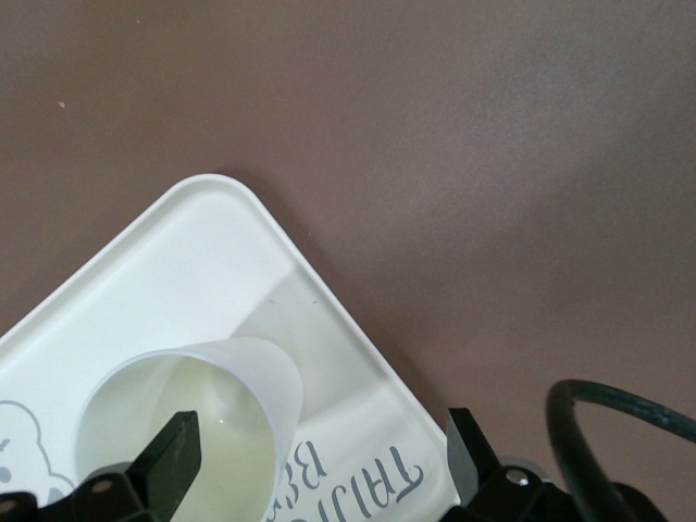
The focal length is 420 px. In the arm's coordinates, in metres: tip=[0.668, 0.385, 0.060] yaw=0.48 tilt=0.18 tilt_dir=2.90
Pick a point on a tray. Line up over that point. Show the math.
Tray: pixel (164, 272)
Going straight down, the gripper lands at: (345, 375)
Offset right in the image ≈ -0.099 m
Offset up in the image ≈ 0.056 m
Image right, in the arm's axes = (cos(yaw), sin(yaw)) = (cos(0.48), sin(0.48)) = (0.887, 0.462)
Image up, in the arm's axes = (-sin(yaw), cos(yaw)) = (-0.462, 0.887)
Move = offset right × image right + offset up × image up = -0.099 × (0.887, 0.462) + 0.056 × (-0.462, 0.887) = (-0.114, 0.004) m
Goal = tip + move = (0.668, 0.385) + (-0.114, 0.004) = (0.554, 0.389) m
Length of the move = √((-0.114)² + 0.004²) = 0.114 m
Lined up before moving (within 0.02 m)? 0.114 ≥ 0.02, so no
